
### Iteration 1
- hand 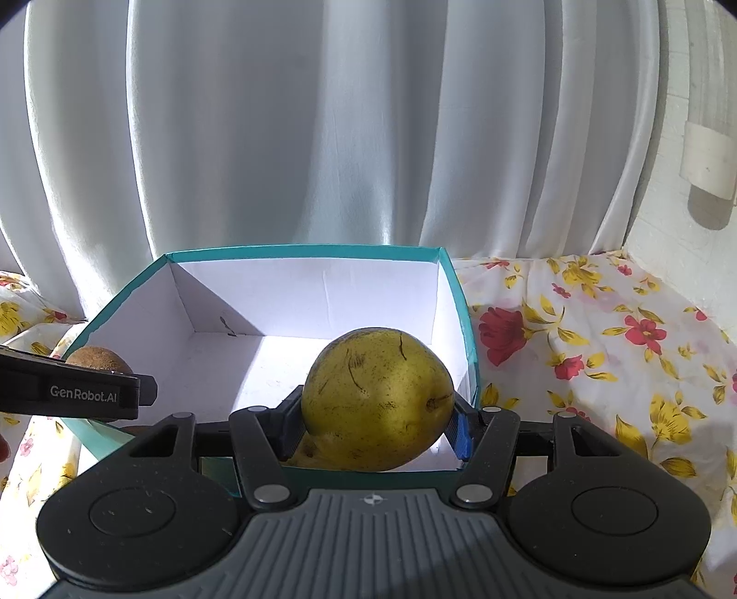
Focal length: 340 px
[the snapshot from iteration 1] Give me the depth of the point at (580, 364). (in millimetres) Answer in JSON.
{"answer_mm": 303}
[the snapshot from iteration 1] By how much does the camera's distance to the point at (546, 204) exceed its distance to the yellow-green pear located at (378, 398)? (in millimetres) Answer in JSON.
{"answer_mm": 322}

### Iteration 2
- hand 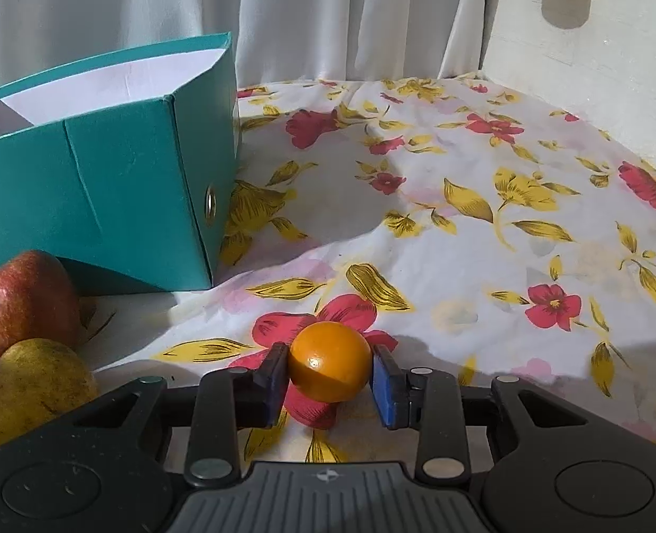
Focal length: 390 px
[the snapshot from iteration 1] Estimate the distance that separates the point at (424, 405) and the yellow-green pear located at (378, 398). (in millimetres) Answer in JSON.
{"answer_mm": 15}
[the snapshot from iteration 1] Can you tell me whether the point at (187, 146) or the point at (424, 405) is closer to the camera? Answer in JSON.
{"answer": "point at (424, 405)"}
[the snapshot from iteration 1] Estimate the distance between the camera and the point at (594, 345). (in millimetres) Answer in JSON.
{"answer_mm": 322}
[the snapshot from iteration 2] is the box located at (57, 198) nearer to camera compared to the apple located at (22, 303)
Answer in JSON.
{"answer": false}
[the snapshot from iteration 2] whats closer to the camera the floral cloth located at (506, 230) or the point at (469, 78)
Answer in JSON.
{"answer": "floral cloth located at (506, 230)"}
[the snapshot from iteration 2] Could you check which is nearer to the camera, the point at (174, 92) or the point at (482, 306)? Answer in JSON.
{"answer": "point at (174, 92)"}
